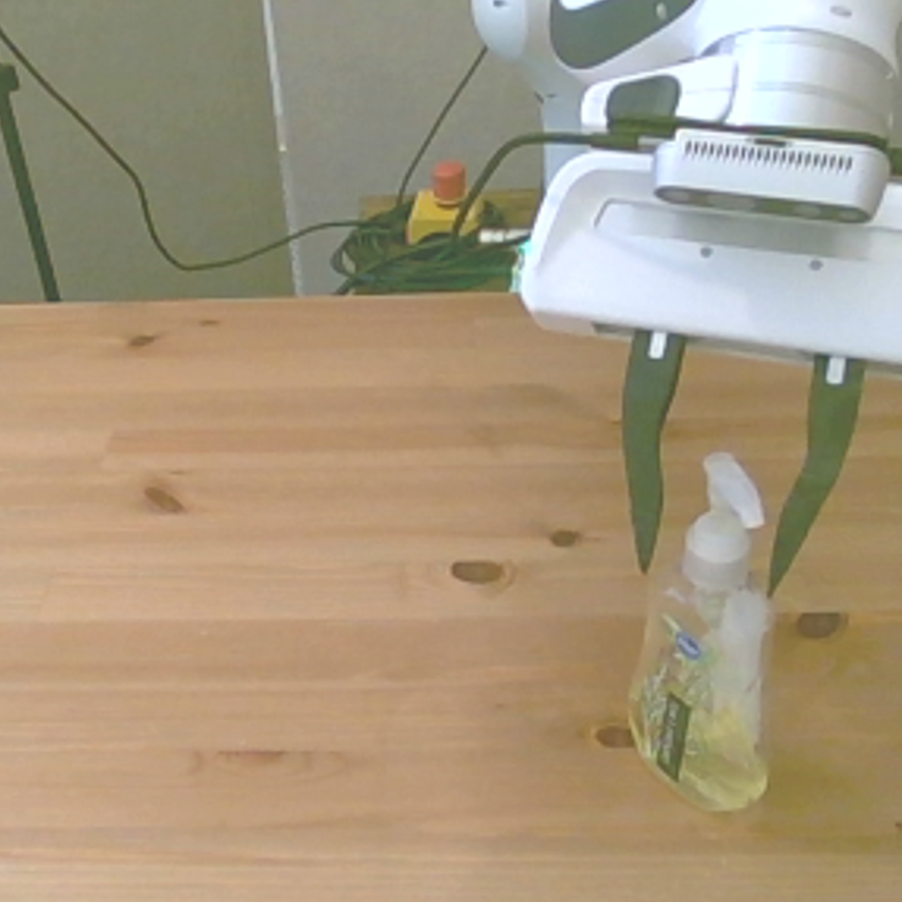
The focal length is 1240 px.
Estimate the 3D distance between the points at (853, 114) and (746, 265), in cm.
7.2
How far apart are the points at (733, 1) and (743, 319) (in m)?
0.138
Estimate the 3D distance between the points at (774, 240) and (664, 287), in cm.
4.9
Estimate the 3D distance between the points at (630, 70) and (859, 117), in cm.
12.1
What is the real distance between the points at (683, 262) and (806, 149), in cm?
6.6
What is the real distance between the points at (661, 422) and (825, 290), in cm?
8.4
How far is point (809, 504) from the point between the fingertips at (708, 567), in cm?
4.8
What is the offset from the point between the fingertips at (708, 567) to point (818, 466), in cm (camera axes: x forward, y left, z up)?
-1.4, -4.0, 4.2
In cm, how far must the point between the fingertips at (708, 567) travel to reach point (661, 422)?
6.2
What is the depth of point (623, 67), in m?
0.580
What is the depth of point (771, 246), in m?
0.511
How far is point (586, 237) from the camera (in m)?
0.534
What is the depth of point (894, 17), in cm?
52.1
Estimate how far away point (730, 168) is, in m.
0.515
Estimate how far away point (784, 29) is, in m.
0.507
